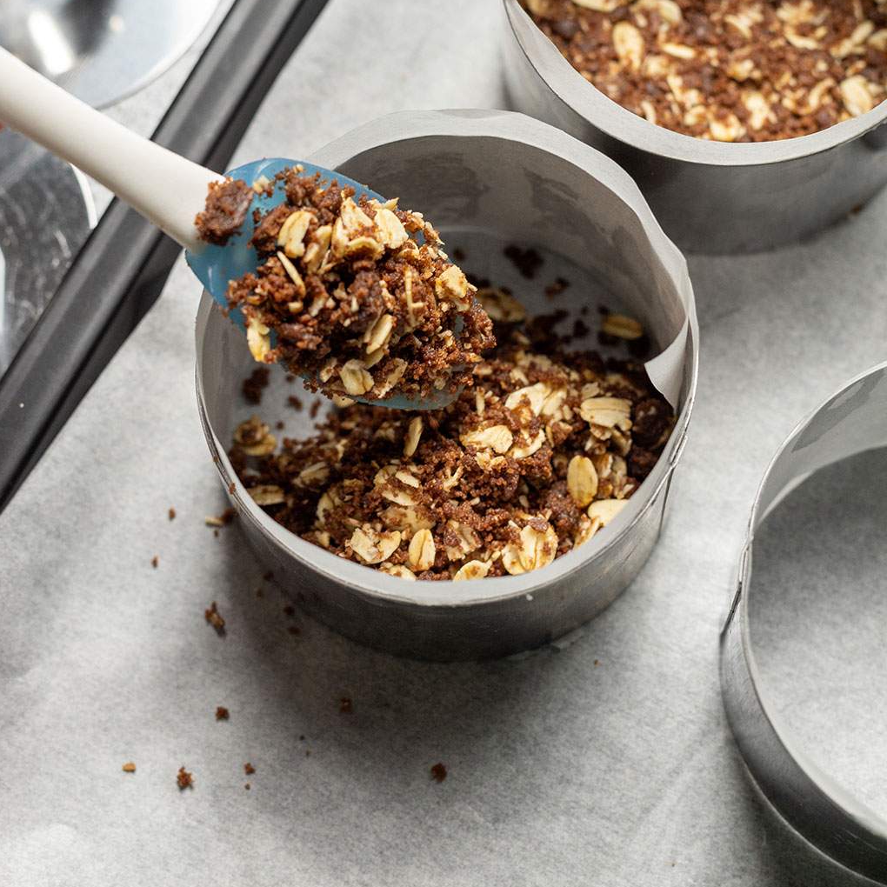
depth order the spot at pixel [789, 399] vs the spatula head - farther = the spot at pixel [789, 399]
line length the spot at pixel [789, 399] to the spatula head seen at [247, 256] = 0.133 metres
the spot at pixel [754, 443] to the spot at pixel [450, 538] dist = 0.079 metres
